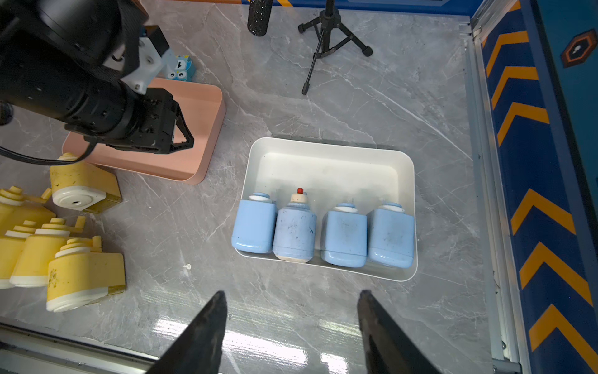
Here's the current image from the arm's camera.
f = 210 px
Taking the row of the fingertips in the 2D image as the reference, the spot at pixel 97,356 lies below it.
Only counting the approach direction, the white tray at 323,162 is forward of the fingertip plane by 0.301 meters.
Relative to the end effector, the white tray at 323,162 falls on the right.
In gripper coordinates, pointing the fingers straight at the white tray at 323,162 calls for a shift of 0.054 meters right and 0.054 meters down.
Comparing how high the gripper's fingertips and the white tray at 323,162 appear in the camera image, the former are lower.
